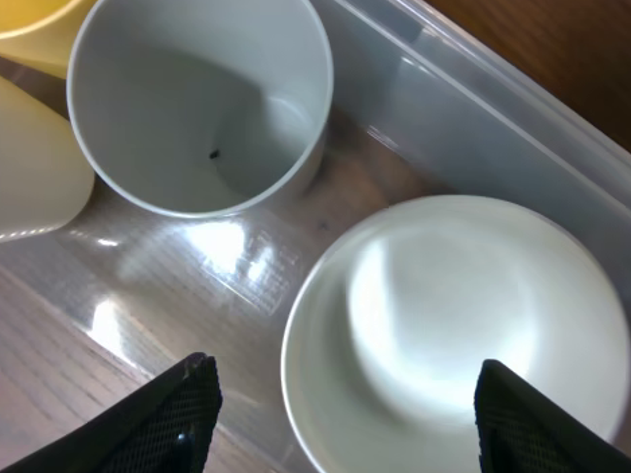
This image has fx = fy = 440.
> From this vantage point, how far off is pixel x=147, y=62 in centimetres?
Approximately 15.2 cm.
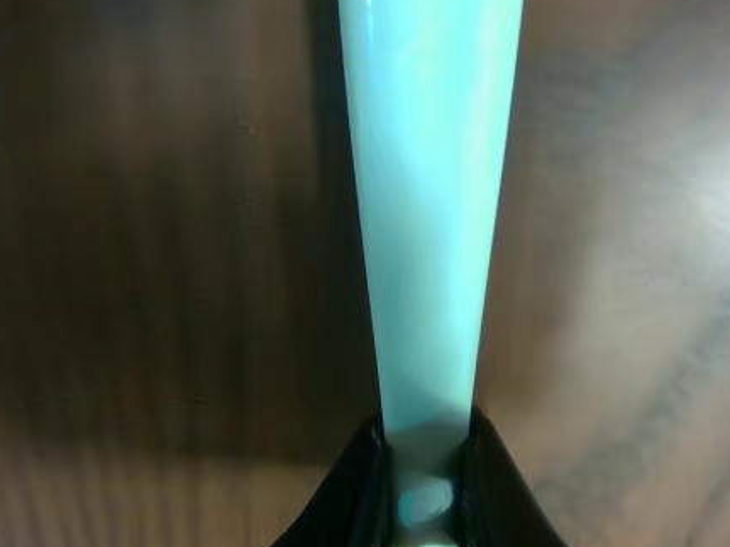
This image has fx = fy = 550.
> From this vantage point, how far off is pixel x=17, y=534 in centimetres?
Approximately 11.8 cm.
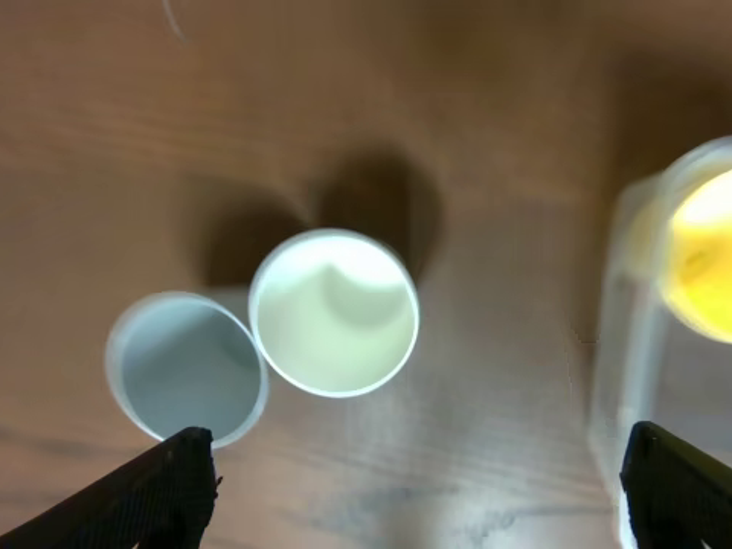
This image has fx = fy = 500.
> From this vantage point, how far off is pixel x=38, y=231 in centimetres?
Approximately 32.9 cm.
